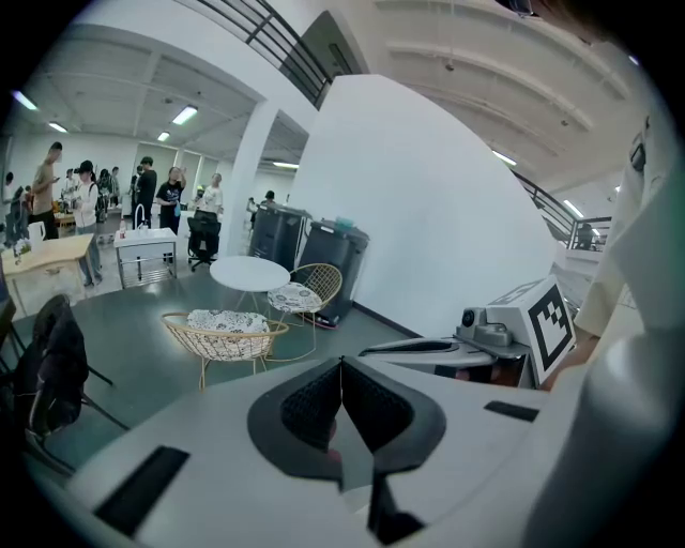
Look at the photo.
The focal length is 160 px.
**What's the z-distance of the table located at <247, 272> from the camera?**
3.0 feet.

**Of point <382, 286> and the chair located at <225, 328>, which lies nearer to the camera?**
The chair located at <225, 328>.

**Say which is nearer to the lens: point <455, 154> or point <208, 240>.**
Point <455, 154>.

